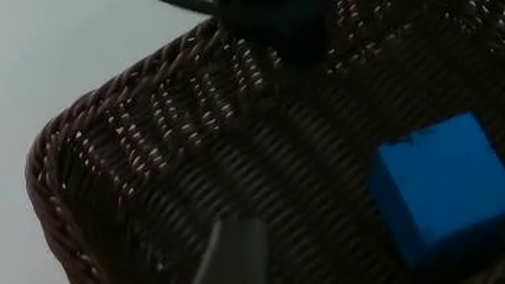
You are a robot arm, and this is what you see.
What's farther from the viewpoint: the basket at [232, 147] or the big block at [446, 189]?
The basket.
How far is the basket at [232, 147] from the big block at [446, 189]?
12.5 centimetres.
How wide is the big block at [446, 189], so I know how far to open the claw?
6.5 centimetres.
